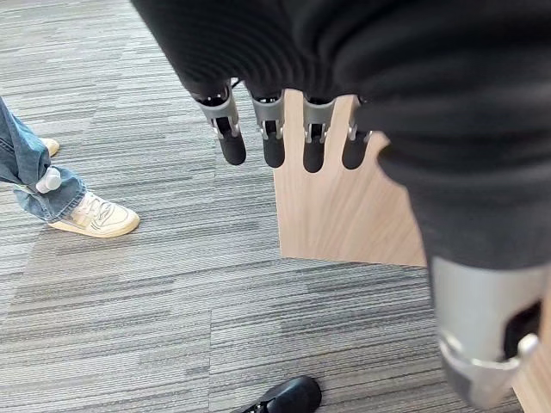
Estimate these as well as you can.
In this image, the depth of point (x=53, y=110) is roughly 96.3 cm.
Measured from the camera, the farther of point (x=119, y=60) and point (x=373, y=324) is point (x=119, y=60).
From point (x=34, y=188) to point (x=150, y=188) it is 24.0 cm.
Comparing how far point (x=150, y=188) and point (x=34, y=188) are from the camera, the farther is point (x=150, y=188).
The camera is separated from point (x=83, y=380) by 48.7 cm.
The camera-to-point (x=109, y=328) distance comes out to 53.6 cm.
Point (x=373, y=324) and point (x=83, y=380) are 54.4 cm apart.
